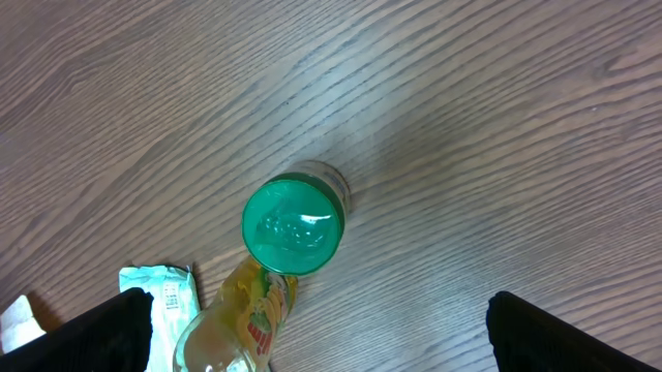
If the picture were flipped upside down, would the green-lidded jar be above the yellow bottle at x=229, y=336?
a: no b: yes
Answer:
a
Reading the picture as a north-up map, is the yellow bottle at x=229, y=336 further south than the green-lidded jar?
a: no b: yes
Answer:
b
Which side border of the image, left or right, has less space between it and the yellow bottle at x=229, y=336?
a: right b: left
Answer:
b
